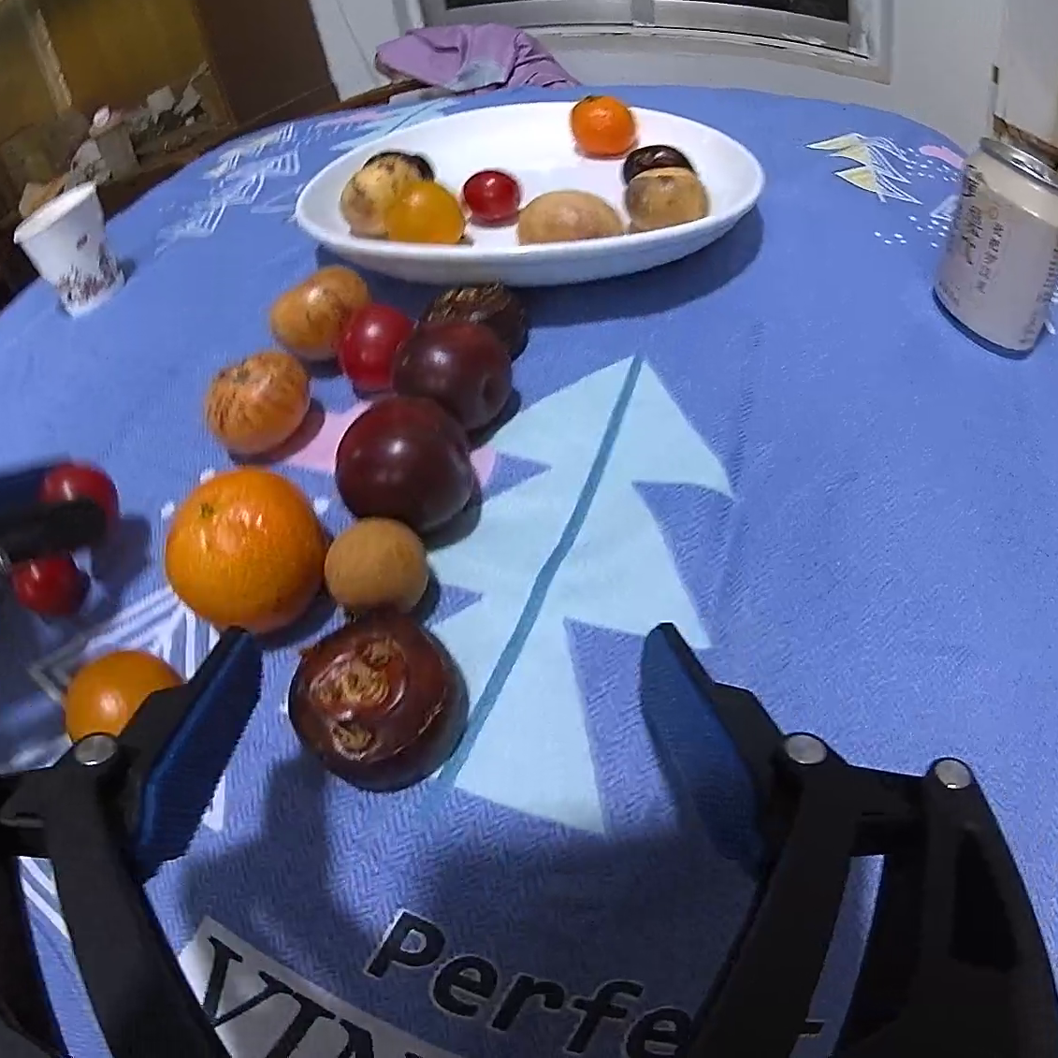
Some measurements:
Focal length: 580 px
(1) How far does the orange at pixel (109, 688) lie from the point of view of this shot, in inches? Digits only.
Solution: 5
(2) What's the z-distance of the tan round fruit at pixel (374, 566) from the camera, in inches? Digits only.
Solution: 6
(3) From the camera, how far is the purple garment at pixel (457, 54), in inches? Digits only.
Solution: 36
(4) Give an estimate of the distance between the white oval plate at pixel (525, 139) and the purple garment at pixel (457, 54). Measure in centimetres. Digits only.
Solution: 82
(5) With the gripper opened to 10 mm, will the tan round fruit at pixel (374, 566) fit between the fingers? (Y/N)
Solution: N
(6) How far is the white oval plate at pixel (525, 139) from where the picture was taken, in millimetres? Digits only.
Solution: 357
